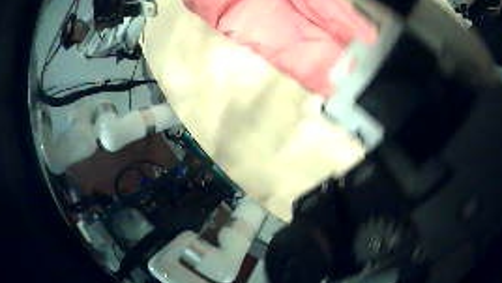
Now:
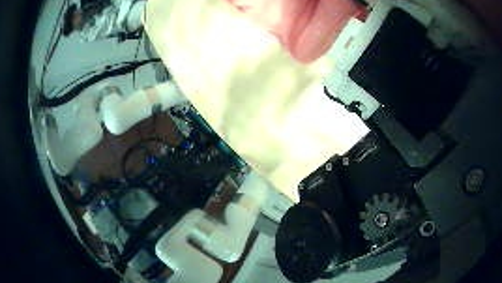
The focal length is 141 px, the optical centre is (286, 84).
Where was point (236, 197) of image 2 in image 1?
[231, 221]
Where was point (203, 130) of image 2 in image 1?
[197, 154]
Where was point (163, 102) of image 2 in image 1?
[158, 123]
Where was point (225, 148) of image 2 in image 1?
[220, 174]
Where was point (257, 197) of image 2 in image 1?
[252, 223]
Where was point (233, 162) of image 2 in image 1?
[227, 188]
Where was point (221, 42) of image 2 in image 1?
[213, 67]
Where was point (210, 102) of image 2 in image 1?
[203, 125]
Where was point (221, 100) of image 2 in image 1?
[213, 123]
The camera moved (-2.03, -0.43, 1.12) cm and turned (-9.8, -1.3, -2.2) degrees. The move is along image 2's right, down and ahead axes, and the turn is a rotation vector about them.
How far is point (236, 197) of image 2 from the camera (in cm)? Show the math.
In image 1: (231, 221)
Lens distortion: too large to triangulate
Depth ≈ 33.7 cm
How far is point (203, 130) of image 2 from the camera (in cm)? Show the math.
In image 1: (197, 154)
Lens distortion: too large to triangulate
Depth ≈ 50.8 cm
